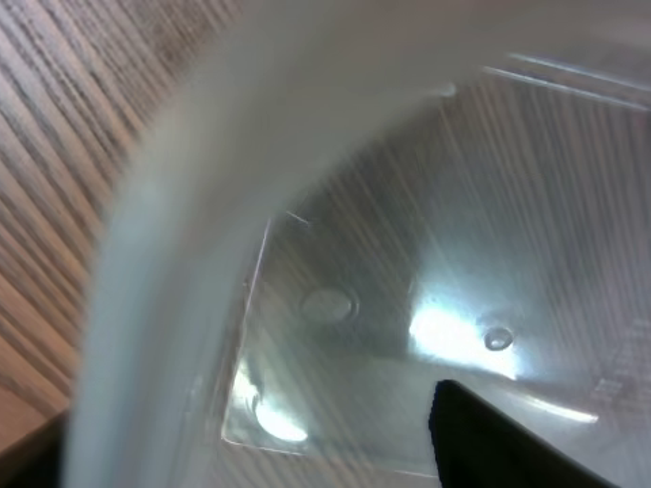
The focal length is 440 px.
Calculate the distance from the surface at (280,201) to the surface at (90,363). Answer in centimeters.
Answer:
9.6 centimeters.
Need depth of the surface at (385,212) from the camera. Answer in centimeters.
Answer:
13.0 centimeters.
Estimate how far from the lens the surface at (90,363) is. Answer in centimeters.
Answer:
15.3 centimeters.
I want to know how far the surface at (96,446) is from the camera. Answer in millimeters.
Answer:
73 millimeters.
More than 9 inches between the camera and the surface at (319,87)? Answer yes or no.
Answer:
No.
